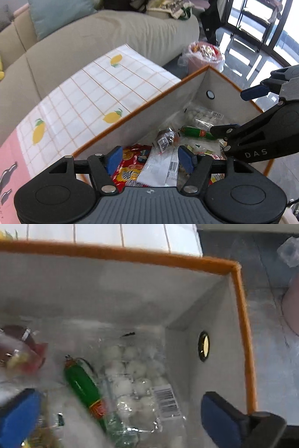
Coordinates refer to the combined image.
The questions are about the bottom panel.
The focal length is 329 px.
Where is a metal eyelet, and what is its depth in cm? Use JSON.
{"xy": [204, 345], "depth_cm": 24.3}
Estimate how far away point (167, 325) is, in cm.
28.5
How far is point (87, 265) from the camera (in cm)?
20.2
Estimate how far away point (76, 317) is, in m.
0.28
